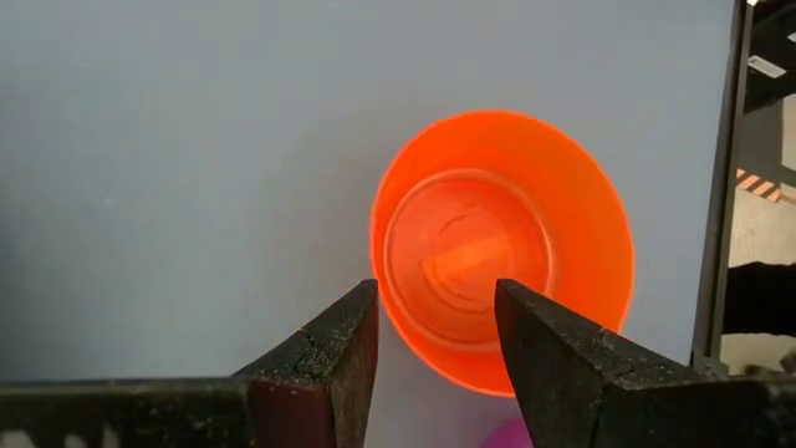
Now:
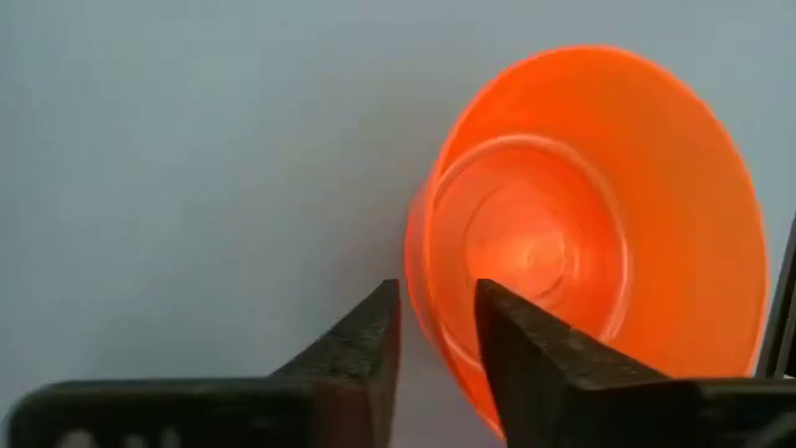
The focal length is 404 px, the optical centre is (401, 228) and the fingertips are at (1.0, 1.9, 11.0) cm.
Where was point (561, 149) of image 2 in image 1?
[490, 179]
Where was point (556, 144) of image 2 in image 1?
[485, 176]
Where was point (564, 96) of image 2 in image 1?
[479, 145]
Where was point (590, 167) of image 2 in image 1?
[514, 188]
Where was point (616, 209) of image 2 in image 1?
[539, 218]
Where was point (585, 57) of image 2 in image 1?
[483, 118]
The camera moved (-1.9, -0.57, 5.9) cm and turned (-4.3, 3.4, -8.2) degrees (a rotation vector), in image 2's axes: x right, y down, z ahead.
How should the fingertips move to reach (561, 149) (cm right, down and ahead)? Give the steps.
Same point in image 1: (490, 179)
Lens distortion: small
Without the rotation = (490, 179) rotated by (4.3, -3.4, 8.2) degrees = (474, 160)
Disparity in x = 474 − 561 = -87 px
Pixels from centre = 474 − 401 = 73 px
Depth = (focal length × move right − pixels from centre × move ahead) / disparity = (404 × (-1.9) − 73 × 5.9) / (-87) = (-767.6 − 430.7) / (-87) = -1198.3 / (-87) = 13.8 cm
Right of the camera = (x − centre x) × depth / focal length = (561 − 401) × 13.8 / 404 = 5.5 cm
Down from the camera = (y − centre y) × depth / focal length = (149 − 228) × 13.8 / 404 = -2.7 cm
Offset = (right, down, depth) − fingertips = (5.5, -2.7, 13.8) − (1.0, 1.9, 11.0) = (4.5, -4.6, 2.8) cm
Between the fingers? no
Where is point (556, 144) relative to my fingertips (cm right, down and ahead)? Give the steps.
Same point in image 1: (485, 176)
Lens distortion: small
Without the rotation = (485, 176) rotated by (4.3, -3.4, 8.2) degrees = (470, 157)
Disparity in x = 470 − 556 = -86 px
Pixels from centre = 470 − 401 = 69 px
Depth = (focal length × move right − pixels from centre × move ahead) / disparity = (404 × (-1.9) − 69 × 5.9) / (-86) = (-767.6 − 407.1) / (-86) = -1174.7 / (-86) = 13.7 cm
Right of the camera = (x − centre x) × depth / focal length = (556 − 401) × 13.7 / 404 = 5.3 cm
Down from the camera = (y − centre y) × depth / focal length = (144 − 228) × 13.7 / 404 = -2.8 cm
Offset = (right, down, depth) − fingertips = (5.3, -2.8, 13.7) − (1.0, 1.9, 11.0) = (4.3, -4.7, 2.7) cm
Between the fingers? no
